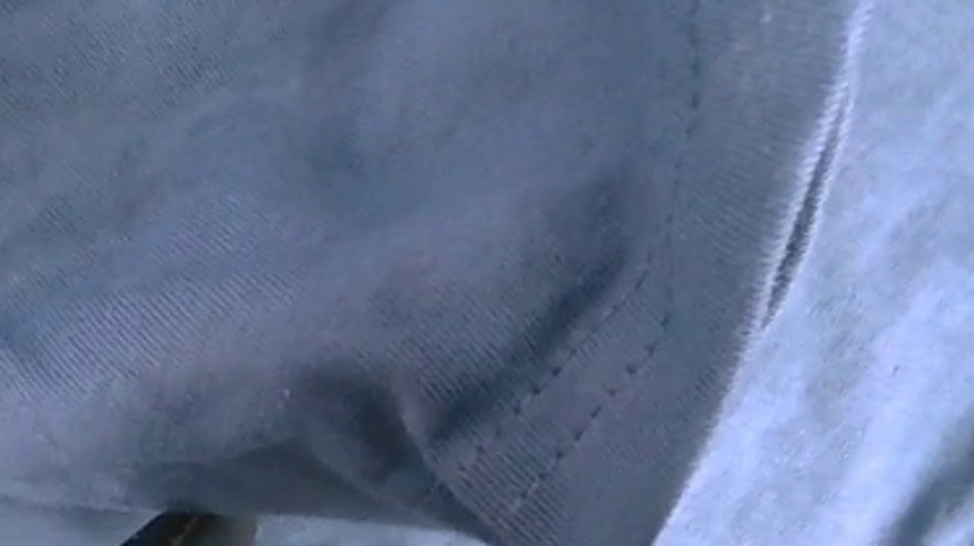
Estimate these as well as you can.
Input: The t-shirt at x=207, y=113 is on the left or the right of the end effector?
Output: Confirmed: left.
